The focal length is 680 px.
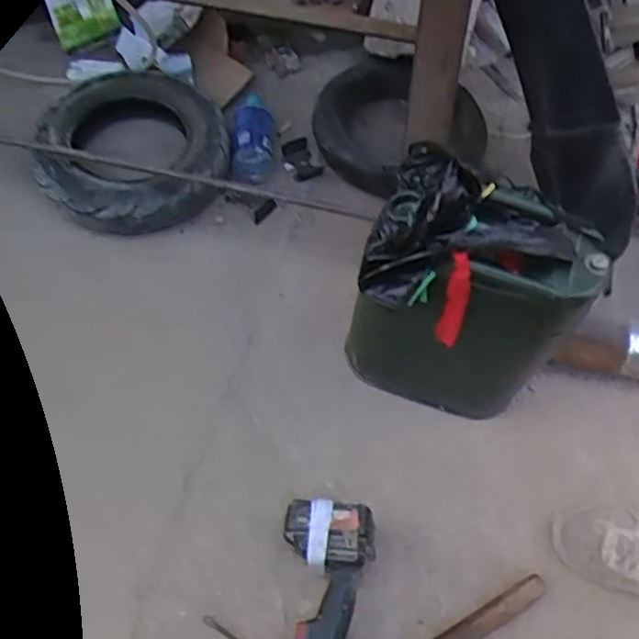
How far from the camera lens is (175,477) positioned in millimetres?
1066

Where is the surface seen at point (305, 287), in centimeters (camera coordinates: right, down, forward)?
(-2.5, -5.6, 121.3)

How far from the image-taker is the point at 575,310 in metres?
0.796

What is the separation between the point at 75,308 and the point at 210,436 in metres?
0.362

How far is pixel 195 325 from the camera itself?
3.952 feet

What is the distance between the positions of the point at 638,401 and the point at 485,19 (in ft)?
3.224

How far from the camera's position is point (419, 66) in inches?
36.19

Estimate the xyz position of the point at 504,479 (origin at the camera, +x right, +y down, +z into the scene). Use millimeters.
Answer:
(287, 249, 1056)

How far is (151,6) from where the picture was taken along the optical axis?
1349 mm

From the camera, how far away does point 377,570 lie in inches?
38.25

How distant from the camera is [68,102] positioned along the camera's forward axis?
1.246m

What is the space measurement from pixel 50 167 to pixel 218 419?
1.740 ft

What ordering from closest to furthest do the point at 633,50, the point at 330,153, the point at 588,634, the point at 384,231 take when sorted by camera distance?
the point at 384,231
the point at 588,634
the point at 633,50
the point at 330,153

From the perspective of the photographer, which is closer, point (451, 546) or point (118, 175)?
point (451, 546)

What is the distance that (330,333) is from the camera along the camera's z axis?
3.860 ft

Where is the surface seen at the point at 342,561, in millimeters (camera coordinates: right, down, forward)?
(31, 318, 894)

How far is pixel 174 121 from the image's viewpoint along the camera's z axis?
4.517 ft

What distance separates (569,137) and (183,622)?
0.851 meters

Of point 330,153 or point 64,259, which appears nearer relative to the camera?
point 64,259

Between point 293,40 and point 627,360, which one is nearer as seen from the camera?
point 627,360

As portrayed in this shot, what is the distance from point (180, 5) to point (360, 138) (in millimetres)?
453

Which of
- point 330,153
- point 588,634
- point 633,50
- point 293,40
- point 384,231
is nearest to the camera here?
point 384,231

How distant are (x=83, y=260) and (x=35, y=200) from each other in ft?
0.423
